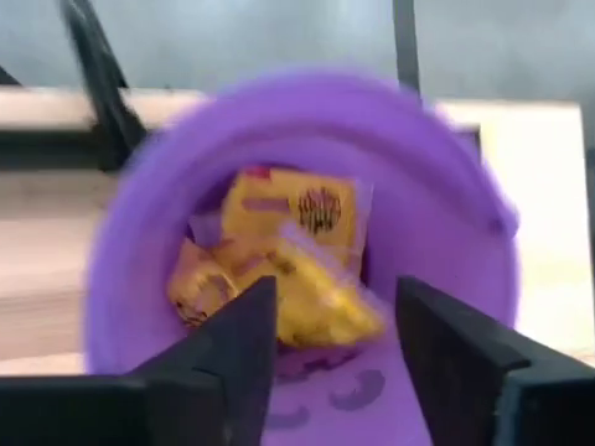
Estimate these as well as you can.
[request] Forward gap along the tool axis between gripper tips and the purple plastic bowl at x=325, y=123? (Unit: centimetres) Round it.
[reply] roughly 7 centimetres
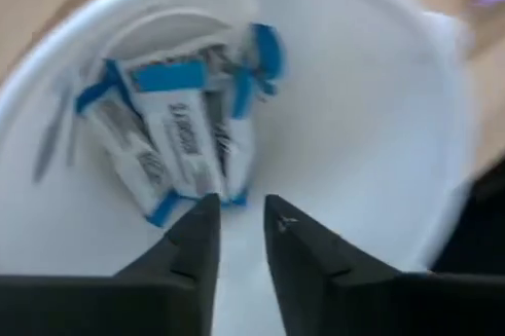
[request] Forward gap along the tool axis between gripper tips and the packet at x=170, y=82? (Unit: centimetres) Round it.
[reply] roughly 6 centimetres
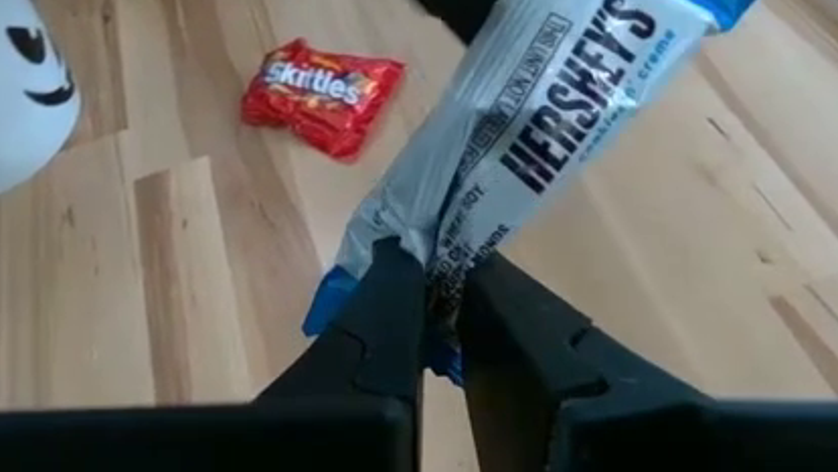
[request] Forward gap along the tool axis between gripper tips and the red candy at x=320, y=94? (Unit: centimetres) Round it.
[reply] roughly 26 centimetres
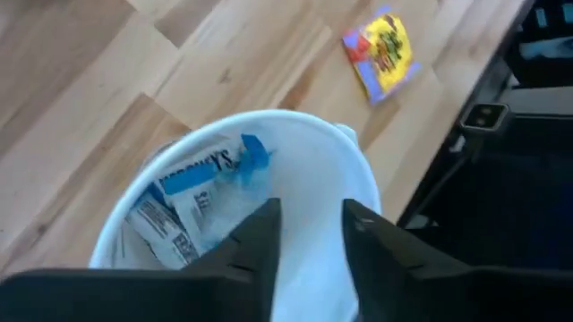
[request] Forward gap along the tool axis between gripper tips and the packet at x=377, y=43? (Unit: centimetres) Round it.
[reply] roughly 21 centimetres
